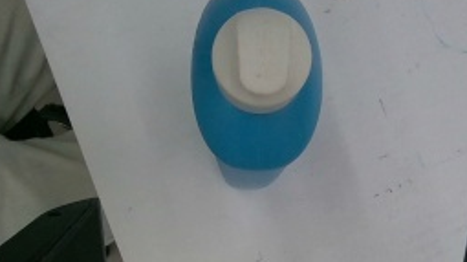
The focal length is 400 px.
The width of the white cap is 3.1 centimeters.
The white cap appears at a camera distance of 12.1 centimeters.
